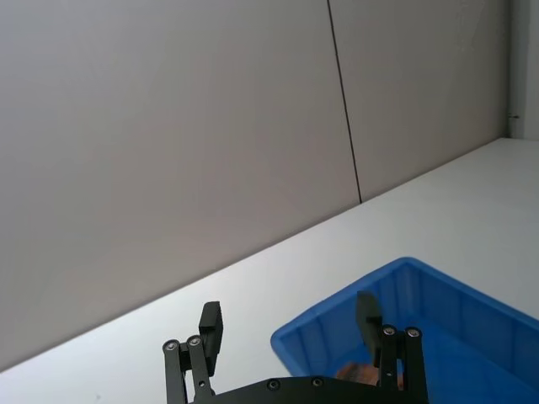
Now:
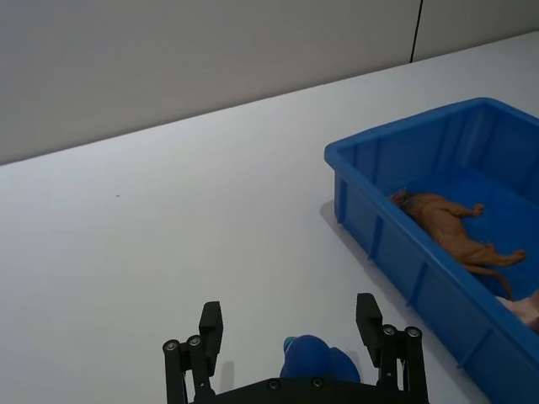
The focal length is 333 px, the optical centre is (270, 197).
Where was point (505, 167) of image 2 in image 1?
[442, 317]
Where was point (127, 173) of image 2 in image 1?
[109, 370]
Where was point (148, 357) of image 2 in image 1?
out of view
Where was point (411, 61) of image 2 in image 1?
[360, 201]
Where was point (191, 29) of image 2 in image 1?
[160, 226]
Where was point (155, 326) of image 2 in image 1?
out of view
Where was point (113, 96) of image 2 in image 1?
[96, 294]
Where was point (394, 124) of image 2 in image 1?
[330, 299]
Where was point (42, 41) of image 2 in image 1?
[35, 266]
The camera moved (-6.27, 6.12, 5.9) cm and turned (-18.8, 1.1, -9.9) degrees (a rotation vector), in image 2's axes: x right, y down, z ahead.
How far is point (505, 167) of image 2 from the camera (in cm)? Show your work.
Same point in image 1: (442, 317)
Lens distortion: small
Without the rotation = (442, 317) rotated by (18.8, -1.1, 9.9) degrees = (410, 227)
Shift in x = 410 - 505 = -95 px
Pixels from centre = 410 - 270 = 140 px
Depth = (focal length * move right - pixels from centre * move ahead) / shift = (333 * (-6.27) - 140 * 5.9) / (-95) = (-2087.91 - 826) / (-95) = -2913.91 / (-95) = 30.7 cm
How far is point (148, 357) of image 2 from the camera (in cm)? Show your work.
Same point in image 1: out of view, so can't triangulate
Depth: about 21.6 cm
